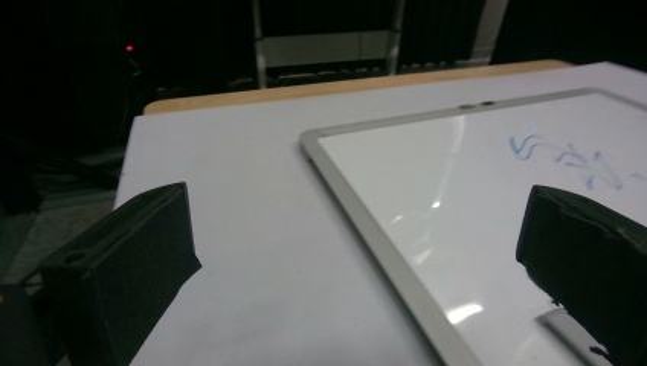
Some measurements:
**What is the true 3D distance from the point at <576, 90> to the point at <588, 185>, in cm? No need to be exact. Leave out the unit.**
26

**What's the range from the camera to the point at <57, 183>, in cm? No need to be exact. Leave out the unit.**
133

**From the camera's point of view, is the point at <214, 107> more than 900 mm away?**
No.

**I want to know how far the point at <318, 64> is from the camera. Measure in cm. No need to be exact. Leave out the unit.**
177

